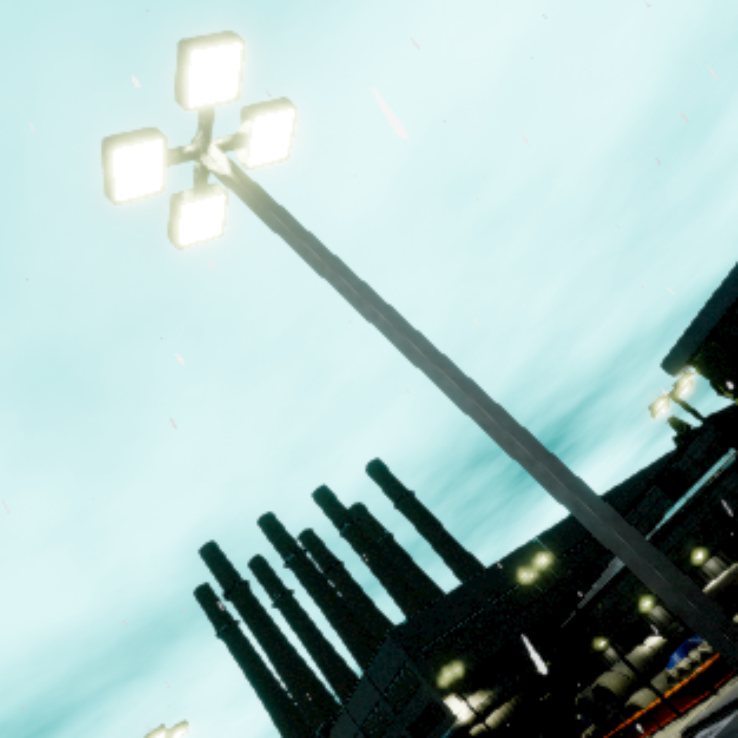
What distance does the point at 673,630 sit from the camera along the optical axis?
5070 centimetres

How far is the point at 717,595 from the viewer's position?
43395 mm

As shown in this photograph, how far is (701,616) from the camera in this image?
5.65m

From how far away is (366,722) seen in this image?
66.1 metres

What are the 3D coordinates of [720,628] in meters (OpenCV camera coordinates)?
(2.34, 1.79, 5.59)

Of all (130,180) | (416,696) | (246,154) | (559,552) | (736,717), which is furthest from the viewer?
(559,552)

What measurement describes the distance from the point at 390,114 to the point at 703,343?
32503mm

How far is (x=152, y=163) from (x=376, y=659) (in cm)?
5884

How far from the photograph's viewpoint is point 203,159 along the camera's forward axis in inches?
337

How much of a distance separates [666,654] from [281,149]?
1843 inches

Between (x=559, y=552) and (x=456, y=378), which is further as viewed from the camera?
(x=559, y=552)

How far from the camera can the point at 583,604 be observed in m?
56.3

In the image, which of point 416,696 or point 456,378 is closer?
point 456,378

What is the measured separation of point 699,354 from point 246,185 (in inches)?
1110

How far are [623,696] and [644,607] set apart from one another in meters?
7.63

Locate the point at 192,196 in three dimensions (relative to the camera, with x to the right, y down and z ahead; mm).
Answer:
(-2171, -2064, 8966)

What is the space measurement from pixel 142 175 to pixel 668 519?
151ft

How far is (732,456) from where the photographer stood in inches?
1726

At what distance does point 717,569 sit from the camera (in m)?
46.8

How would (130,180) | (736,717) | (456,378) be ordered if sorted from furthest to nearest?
(736,717)
(130,180)
(456,378)

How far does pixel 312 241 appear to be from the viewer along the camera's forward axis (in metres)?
7.73

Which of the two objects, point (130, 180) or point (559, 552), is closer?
point (130, 180)

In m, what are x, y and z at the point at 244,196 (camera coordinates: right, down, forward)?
(-1.41, -1.86, 8.21)
